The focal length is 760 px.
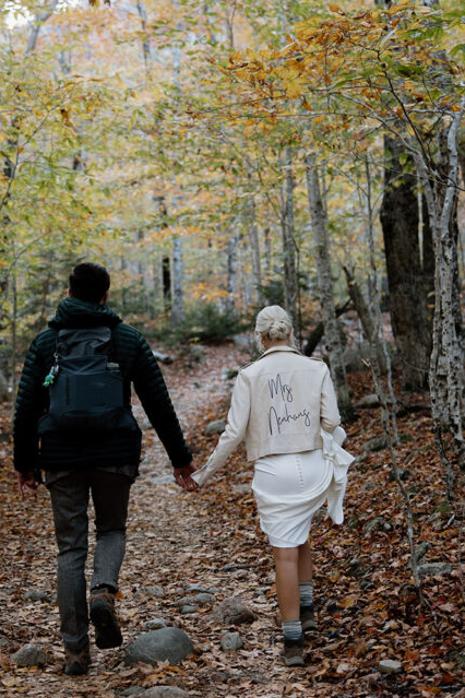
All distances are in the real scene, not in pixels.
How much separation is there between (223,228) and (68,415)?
1148cm

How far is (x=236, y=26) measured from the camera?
19052 mm

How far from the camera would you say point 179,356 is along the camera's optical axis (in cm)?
2208

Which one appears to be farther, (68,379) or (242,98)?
(242,98)

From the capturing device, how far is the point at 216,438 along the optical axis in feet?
42.9

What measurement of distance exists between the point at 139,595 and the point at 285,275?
21.5ft

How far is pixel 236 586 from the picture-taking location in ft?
21.4

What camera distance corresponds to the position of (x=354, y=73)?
580 cm

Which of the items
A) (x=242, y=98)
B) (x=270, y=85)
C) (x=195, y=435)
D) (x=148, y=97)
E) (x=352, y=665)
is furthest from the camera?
(x=148, y=97)

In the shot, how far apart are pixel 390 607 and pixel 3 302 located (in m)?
10.8

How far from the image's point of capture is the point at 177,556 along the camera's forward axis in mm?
7743

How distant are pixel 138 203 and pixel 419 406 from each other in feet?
66.3

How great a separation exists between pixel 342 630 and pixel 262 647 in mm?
539

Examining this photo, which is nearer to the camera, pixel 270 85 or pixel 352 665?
pixel 352 665

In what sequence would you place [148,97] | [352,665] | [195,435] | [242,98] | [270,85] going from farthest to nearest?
[148,97] > [195,435] > [242,98] > [270,85] > [352,665]

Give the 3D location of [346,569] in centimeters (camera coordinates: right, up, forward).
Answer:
(91, -178, 612)

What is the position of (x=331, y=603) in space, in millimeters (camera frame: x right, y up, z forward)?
(722, -1867, 5569)

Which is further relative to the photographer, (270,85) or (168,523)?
(168,523)

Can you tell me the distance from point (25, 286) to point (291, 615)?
1365 cm

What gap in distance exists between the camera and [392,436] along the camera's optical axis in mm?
9087

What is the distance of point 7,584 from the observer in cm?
697

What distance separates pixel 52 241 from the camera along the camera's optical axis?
1312 centimetres

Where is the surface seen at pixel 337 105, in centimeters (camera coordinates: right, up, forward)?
(97, 226, 722)
